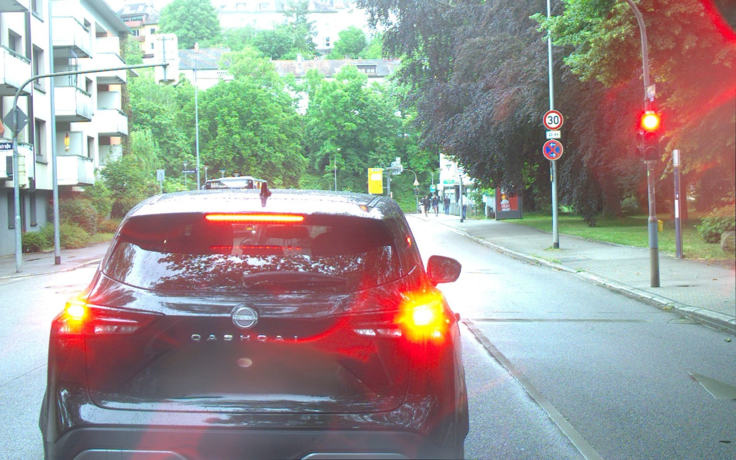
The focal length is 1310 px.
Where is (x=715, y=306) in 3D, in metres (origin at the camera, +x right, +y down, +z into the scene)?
(5.04, 1.17, 18.89)

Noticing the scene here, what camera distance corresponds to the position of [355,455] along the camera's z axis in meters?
5.09

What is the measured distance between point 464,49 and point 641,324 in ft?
145

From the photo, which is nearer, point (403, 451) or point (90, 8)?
point (403, 451)

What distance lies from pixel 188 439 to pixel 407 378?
0.89 metres

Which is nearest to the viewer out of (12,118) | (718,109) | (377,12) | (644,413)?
(644,413)

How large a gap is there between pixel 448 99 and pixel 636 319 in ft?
134

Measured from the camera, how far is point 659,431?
9.12 m

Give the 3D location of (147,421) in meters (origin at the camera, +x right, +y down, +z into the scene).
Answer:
(-0.86, 0.77, 5.18)

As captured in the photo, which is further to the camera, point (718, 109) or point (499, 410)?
point (718, 109)

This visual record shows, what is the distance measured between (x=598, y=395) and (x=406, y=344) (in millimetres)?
6128

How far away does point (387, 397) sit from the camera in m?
5.22

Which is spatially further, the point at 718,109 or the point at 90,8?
the point at 90,8

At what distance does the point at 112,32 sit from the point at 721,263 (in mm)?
47443

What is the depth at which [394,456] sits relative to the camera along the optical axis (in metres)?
5.10

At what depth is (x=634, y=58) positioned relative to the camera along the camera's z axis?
3223cm

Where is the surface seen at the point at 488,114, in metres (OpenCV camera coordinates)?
(5.08, -4.57, 54.46)

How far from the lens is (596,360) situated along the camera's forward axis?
13.4 meters

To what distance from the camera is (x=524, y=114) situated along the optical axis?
50207 millimetres

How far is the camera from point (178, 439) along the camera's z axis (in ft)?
16.9

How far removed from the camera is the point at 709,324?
57.3ft

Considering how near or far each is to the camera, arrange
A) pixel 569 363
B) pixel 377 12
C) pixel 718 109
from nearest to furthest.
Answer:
pixel 569 363 < pixel 718 109 < pixel 377 12

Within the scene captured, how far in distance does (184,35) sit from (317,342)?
31.3 m
